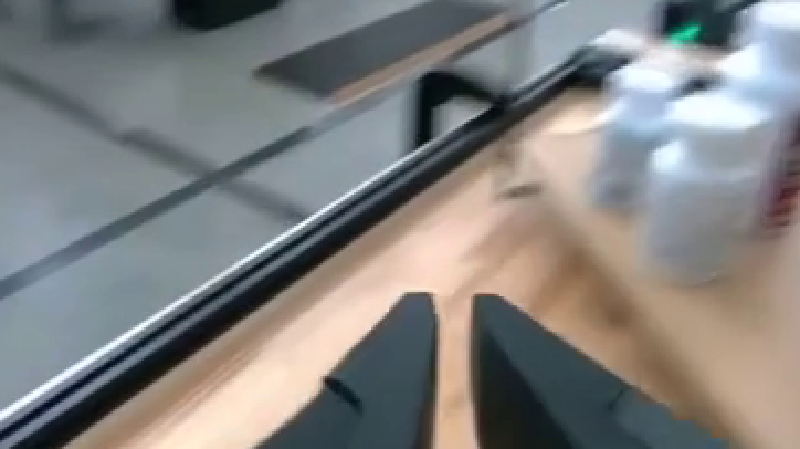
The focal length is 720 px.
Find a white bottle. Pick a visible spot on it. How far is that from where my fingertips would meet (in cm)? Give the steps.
Where the fingertips would meet: at (464, 329), depth ≈ 11.0 cm
White bottle: at (706, 166), depth ≈ 40.1 cm
Forward = object depth - fingertip depth = 40.1 - 11.0 = 29.1 cm
Right of the fingertips ≈ 16.3 cm
Down from the fingertips ≈ -4.0 cm
Straight-line distance = sqrt(forward^2 + right^2 + down^2) = sqrt(29.1^2 + 16.3^2 + (-4.0)^2) = 33.6 cm
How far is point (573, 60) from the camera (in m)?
0.750
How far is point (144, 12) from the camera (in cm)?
351.5
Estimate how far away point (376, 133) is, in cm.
246.3
